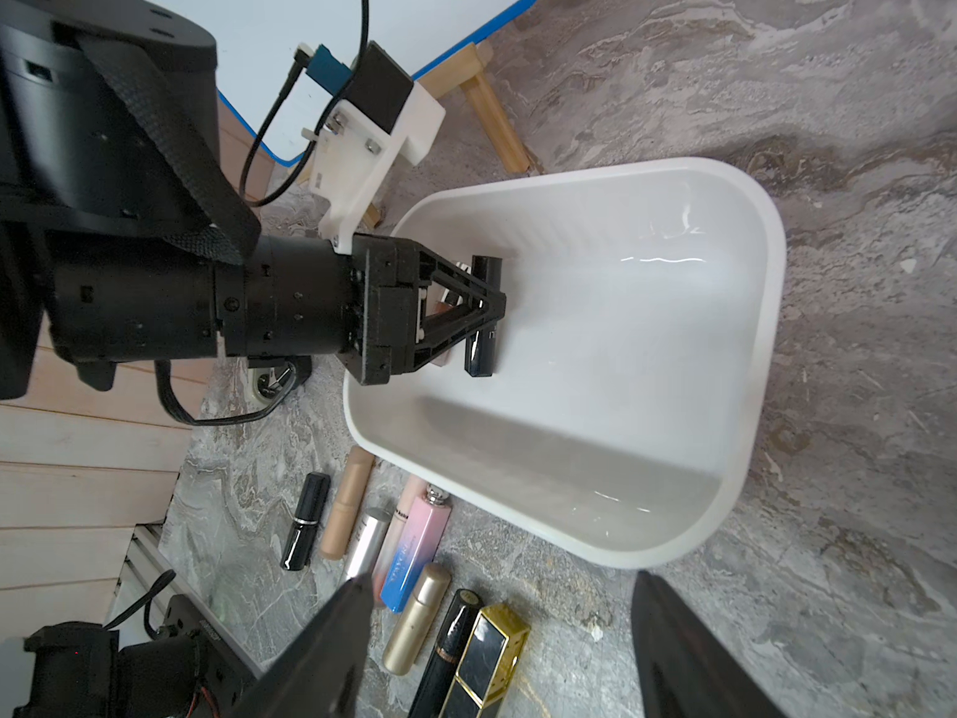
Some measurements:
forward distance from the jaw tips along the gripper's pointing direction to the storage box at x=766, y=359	7.0 cm
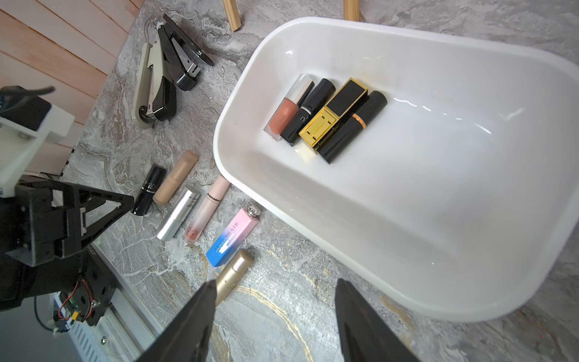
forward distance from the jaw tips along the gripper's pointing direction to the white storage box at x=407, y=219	8.4 cm
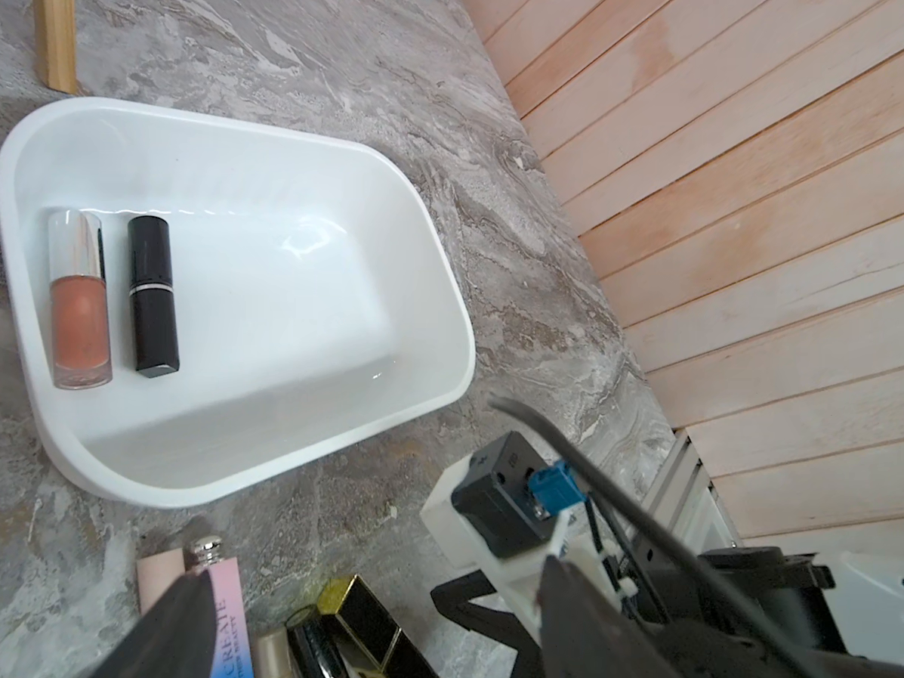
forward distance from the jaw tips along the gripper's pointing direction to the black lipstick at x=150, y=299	15.2 cm
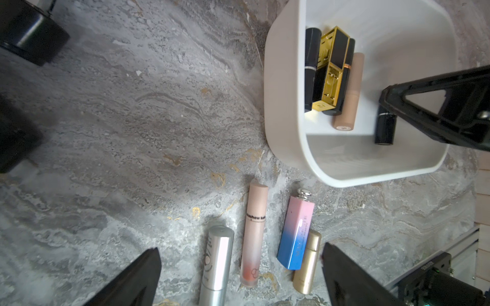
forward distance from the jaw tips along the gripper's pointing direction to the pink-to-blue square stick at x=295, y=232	6.4 cm
